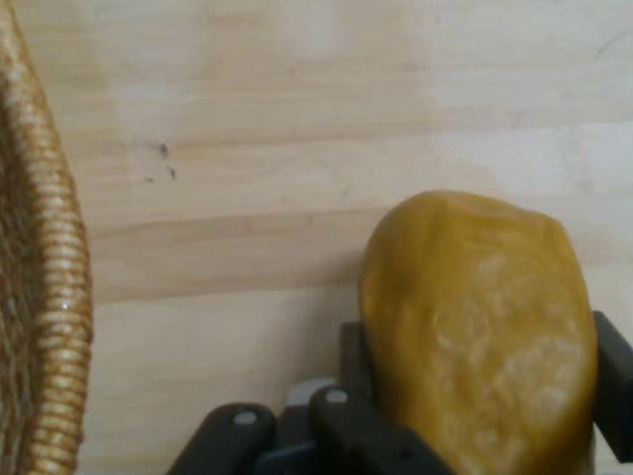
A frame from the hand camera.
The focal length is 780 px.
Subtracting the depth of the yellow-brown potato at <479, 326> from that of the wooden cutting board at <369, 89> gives 4.0 in.
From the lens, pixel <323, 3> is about 10.5 in away.
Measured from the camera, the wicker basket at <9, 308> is 8.5 in away.
